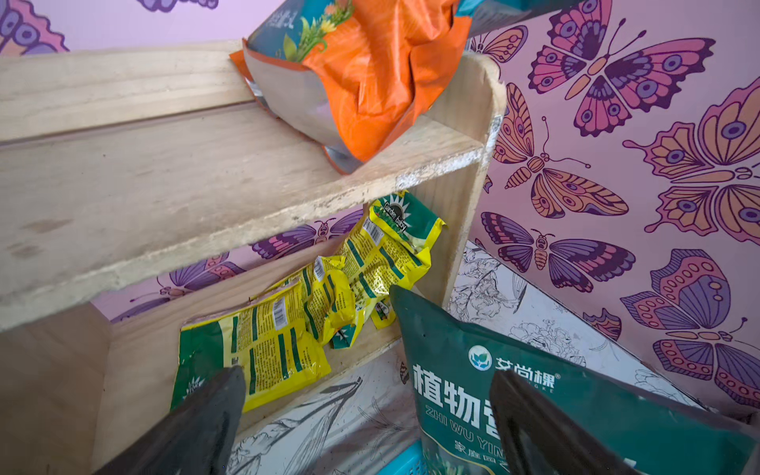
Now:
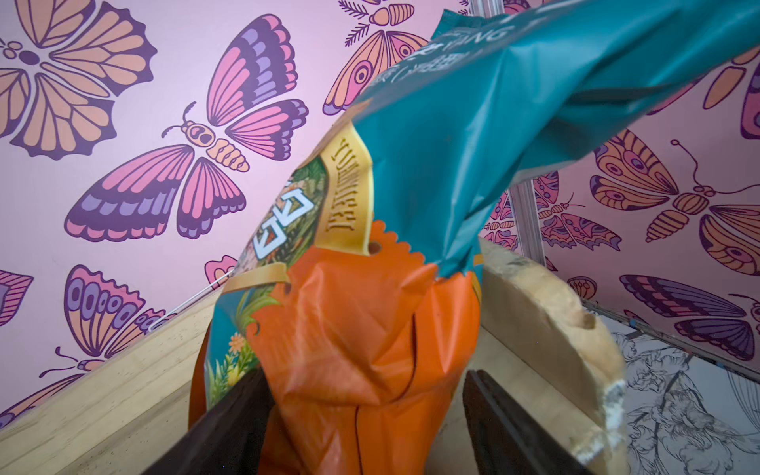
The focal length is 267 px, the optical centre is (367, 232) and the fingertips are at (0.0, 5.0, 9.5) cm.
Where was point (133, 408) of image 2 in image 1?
[130, 110]
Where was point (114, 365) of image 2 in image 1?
[105, 56]
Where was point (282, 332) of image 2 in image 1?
out of view
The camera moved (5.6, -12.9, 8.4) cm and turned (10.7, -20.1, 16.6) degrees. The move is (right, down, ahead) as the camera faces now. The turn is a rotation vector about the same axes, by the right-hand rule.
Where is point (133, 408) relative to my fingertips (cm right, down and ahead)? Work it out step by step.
Same point in image 1: (130, 110)
Lens distortion: small, but non-square pixels can throw off triangulation
Estimated depth ≈ 21.1 cm
Right of the camera ≈ -18.6 cm
Down from the camera ≈ 13.1 cm
Offset = (right, down, depth) - fingertips = (-18.6, 13.1, 21.1) - (0.0, 5.0, 9.5) = (-18.6, 8.1, 11.6) cm
Between the fingers? no
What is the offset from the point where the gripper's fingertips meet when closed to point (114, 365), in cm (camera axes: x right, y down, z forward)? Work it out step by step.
Same point in image 1: (105, 56)
Lens distortion: small, but non-square pixels can throw off triangulation
Estimated depth ≈ 20.4 cm
Right of the camera ≈ -19.4 cm
Down from the camera ≈ 9.6 cm
Offset = (right, down, depth) - fingertips = (-19.4, 9.6, 20.4) - (0.0, 5.0, 9.5) = (-19.4, 4.6, 10.9) cm
Between the fingers? no
